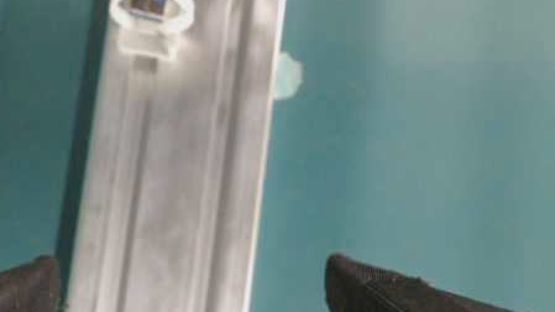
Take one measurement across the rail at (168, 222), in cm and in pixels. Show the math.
Actual span ≈ 5.9 cm
Edge pixels: (79, 211), (257, 233)
Span in the image = √((257 - 79)² + (233 - 211)²) = 179 px
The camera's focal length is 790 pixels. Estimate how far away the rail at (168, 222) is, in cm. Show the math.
Depth = focal length · actual span / span in the image = 790 · 5.9 / 179 = 26.0 cm
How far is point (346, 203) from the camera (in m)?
0.294
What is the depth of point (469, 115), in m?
0.303
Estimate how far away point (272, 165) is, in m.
0.294
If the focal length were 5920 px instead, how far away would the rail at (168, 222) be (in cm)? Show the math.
Depth = focal length · actual span / span in the image = 5920 · 5.9 / 179 = 195.1 cm
